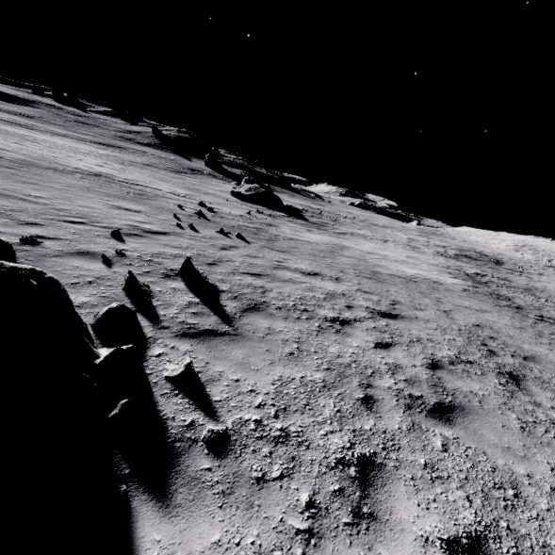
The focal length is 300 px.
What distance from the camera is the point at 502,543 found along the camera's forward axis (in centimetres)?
288

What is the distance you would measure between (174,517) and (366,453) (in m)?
2.21

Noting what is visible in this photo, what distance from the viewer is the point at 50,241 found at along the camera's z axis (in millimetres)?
7128

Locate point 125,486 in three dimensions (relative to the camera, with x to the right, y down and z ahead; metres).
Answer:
(-1.23, 1.71, 2.48)

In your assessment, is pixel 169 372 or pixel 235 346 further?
pixel 235 346

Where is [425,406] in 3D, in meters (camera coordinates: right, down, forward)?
(2.42, 2.11, 4.82)

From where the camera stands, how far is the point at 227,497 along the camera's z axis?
264 centimetres

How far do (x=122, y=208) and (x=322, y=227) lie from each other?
19578mm

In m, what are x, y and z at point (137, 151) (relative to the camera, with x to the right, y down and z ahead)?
(-24.70, -22.25, 54.38)

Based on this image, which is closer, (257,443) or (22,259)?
(257,443)

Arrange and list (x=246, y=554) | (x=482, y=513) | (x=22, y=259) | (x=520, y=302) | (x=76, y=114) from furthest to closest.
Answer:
1. (x=76, y=114)
2. (x=520, y=302)
3. (x=22, y=259)
4. (x=482, y=513)
5. (x=246, y=554)

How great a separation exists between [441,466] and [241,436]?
2.52 metres

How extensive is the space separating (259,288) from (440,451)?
5.24 metres

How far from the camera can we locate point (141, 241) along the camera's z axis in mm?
9004

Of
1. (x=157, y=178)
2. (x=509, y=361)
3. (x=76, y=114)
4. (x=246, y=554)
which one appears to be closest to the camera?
(x=246, y=554)

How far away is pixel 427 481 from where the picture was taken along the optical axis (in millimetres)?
3365

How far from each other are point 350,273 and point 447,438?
342 inches

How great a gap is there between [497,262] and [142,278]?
151ft

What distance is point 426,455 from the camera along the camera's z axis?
148 inches

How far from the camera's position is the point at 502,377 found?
6.73 metres

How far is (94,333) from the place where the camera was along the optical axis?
14.4 feet

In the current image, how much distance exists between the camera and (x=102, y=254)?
22.8 ft
